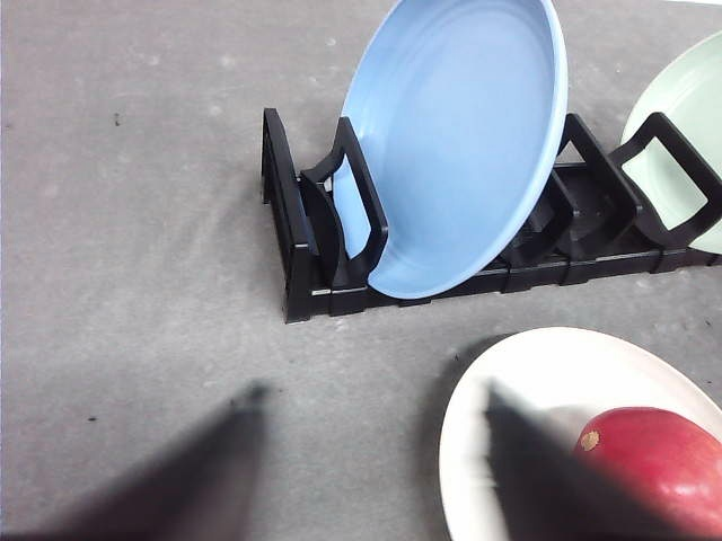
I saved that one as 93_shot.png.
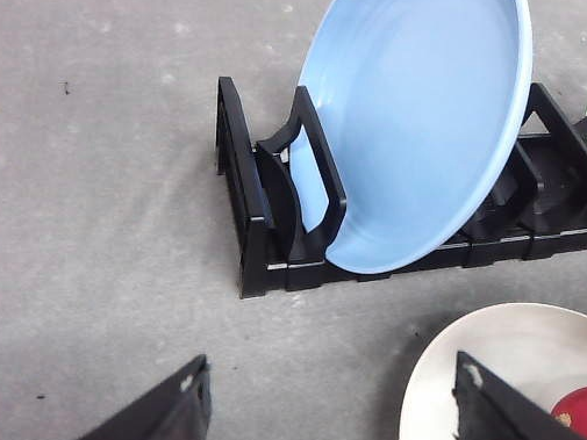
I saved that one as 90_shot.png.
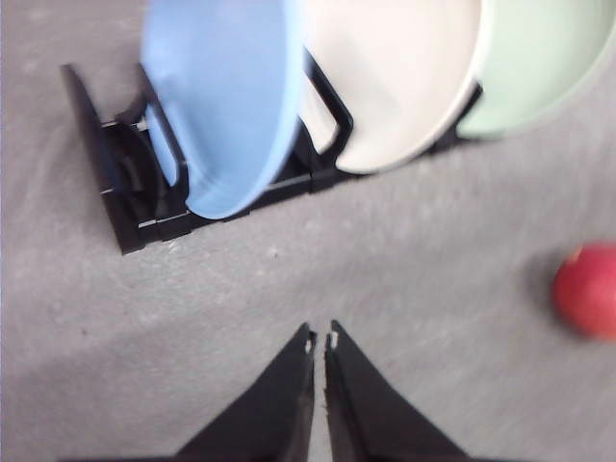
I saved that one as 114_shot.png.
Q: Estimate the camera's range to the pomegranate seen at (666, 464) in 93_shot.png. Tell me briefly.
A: Roughly 24.2 centimeters from the viewpoint.
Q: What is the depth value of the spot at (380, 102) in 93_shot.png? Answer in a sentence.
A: It's 38.0 centimeters away.
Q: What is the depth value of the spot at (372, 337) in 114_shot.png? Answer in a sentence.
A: I'd estimate 34.1 centimeters.
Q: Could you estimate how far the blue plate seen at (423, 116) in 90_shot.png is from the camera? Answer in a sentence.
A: It's about 30.7 centimeters away.
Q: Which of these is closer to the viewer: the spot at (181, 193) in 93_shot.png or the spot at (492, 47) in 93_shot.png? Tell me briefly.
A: Looks like the spot at (492, 47) in 93_shot.png.
